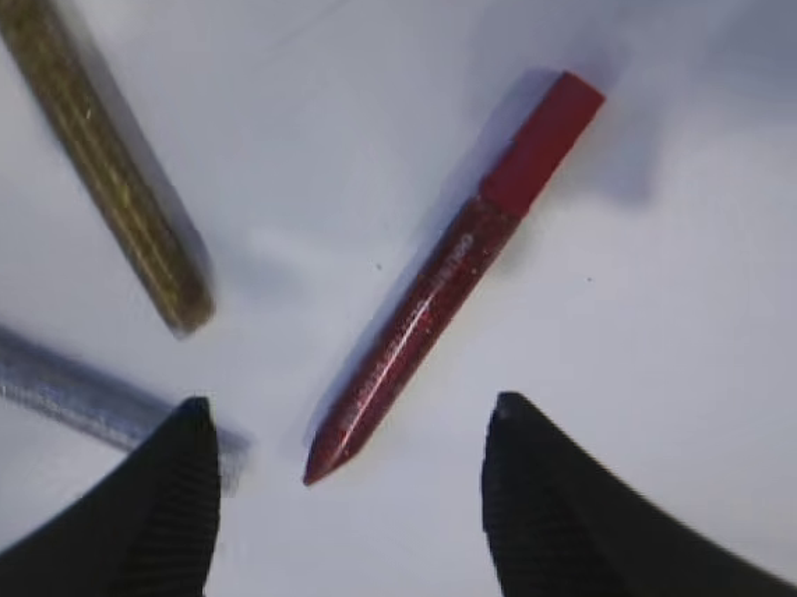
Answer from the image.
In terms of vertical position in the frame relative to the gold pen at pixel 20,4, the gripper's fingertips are further down.
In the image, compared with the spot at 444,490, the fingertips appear higher.
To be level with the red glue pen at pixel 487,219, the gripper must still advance 53 mm.
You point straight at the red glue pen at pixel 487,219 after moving 35 mm right and 17 mm up.
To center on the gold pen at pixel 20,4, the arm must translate left.
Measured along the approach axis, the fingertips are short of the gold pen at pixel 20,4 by 86 mm.
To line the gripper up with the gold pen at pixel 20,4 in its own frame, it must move 62 mm up.
